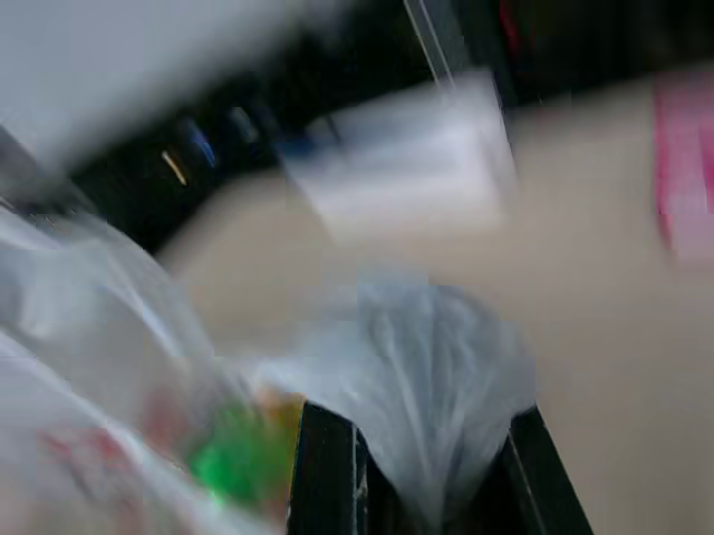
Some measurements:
Can you tell how far pixel [328, 386] is from the camera? Tell me briefly.
Answer: Somewhere near 65 mm.
Can you tell how far pixel [474, 476] is from the camera? Tell me briefly.
Answer: Somewhere near 61 mm.
Can you tell how far pixel [661, 252] is from the camera? Tell me briefly.
Answer: Somewhere near 295 mm.
Can you tell how far pixel [409, 457] is from the camera? Tell me briefly.
Answer: Somewhere near 60 mm.
Can you tell how far pixel [308, 436] is from the camera? Tell me briefly.
Answer: Somewhere near 60 mm.
Can you tell how far pixel [416, 400] is from the camera? Tell me briefly.
Answer: Somewhere near 64 mm.
